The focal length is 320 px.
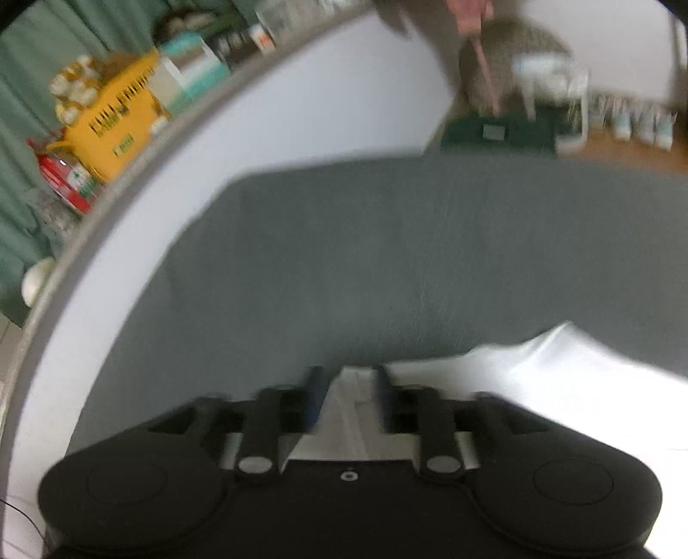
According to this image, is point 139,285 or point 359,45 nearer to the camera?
point 139,285

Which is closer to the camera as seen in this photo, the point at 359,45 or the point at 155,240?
the point at 155,240

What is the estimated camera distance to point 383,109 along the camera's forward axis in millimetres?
873

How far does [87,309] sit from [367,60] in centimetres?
97.2

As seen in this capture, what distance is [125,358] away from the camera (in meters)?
0.35

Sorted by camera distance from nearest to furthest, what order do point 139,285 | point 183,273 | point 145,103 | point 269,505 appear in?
point 269,505 → point 183,273 → point 139,285 → point 145,103

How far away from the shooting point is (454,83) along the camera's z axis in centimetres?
112.1

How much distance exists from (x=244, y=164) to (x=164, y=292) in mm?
346

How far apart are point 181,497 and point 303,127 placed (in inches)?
31.00

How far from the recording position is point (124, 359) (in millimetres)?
356

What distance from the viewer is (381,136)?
892mm

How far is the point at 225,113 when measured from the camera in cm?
52.9

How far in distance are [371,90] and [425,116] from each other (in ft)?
1.06

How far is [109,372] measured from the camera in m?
0.37

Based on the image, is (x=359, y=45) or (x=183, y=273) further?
(x=359, y=45)

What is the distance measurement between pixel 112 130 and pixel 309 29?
598 mm

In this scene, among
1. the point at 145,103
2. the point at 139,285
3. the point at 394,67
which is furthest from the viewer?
the point at 394,67

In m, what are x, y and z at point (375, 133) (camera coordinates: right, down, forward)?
(0.080, -0.510, 0.870)

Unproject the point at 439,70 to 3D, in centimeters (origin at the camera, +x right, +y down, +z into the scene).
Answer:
(37.5, -96.9, 104.0)

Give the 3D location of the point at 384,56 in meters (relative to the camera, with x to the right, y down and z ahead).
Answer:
(0.116, -0.808, 0.818)

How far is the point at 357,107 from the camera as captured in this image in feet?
2.60

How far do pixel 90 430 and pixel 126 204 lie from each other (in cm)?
37.3

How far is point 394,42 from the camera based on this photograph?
83.2cm
